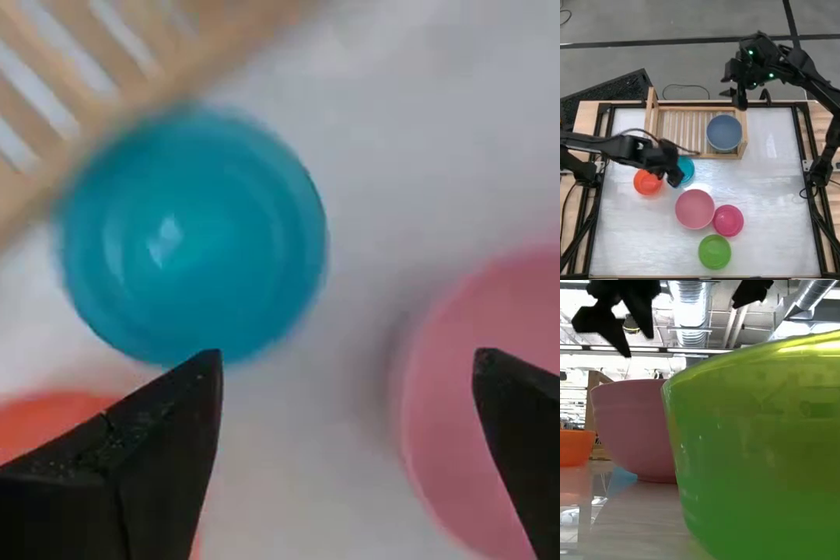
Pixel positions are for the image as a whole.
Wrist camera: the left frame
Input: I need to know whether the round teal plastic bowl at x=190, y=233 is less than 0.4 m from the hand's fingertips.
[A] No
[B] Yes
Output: B
